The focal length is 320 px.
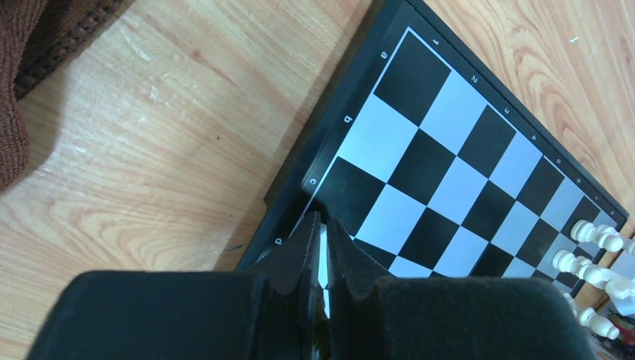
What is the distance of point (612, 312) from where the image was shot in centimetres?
31.6

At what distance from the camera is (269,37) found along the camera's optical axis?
13.7 centimetres

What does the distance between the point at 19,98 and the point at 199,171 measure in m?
0.064

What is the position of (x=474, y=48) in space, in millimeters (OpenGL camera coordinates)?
(86, 72, -175)

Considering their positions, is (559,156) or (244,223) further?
(559,156)

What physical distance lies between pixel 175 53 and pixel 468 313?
0.134 metres

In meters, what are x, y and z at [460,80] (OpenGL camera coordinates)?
(0.075, 0.052, -0.167)

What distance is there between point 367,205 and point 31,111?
0.468 feet

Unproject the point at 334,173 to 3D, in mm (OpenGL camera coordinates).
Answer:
(8, 3, -156)

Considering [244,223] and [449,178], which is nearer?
[244,223]

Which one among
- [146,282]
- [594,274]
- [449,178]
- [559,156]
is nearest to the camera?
[146,282]

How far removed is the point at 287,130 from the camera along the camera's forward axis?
0.499 feet

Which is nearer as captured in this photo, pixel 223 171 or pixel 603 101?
pixel 223 171

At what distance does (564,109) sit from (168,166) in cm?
24.8

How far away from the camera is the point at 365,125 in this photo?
155 mm

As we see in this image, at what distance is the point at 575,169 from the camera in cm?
22.0

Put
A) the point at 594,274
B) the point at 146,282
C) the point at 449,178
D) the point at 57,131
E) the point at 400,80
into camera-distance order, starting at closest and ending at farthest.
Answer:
1. the point at 146,282
2. the point at 57,131
3. the point at 400,80
4. the point at 449,178
5. the point at 594,274

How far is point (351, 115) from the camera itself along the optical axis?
15.1cm

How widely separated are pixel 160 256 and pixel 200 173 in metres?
0.043

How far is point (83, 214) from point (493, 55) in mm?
219

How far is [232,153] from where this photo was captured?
0.480 ft

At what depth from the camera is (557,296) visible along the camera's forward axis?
1.26 inches

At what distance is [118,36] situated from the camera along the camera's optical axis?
0.390ft
